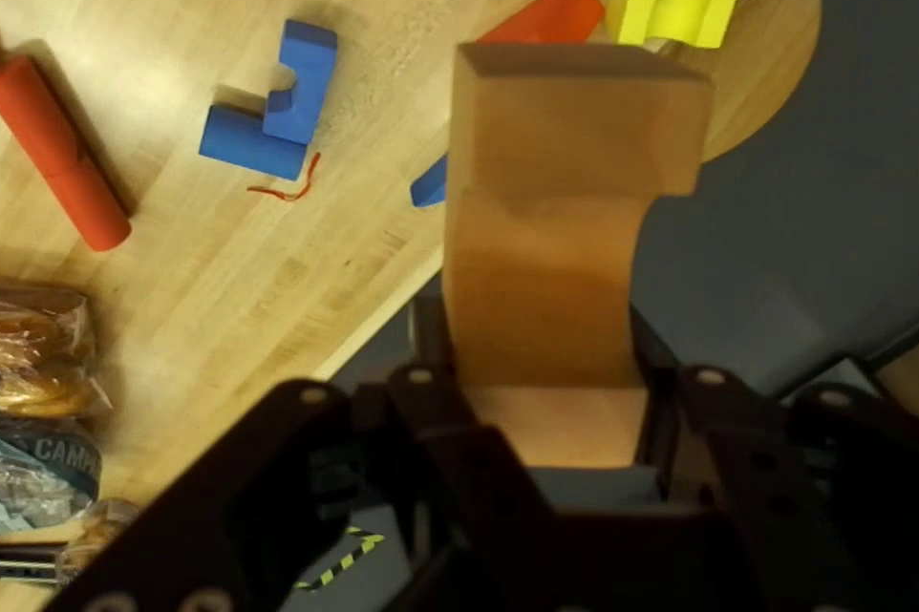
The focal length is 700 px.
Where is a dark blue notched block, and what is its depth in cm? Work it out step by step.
Pixel: (310, 42)
Edges: (287, 139), (314, 26)
Size in the image = √((314 - 287)² + (139 - 26)²) = 116 px
True size ≈ 8.2 cm
Depth = focal length × true size / size in the image = 700 × 8.2 / 116 = 49.5 cm
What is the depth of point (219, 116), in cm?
52.0
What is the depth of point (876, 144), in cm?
65.8
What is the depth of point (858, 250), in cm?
74.4
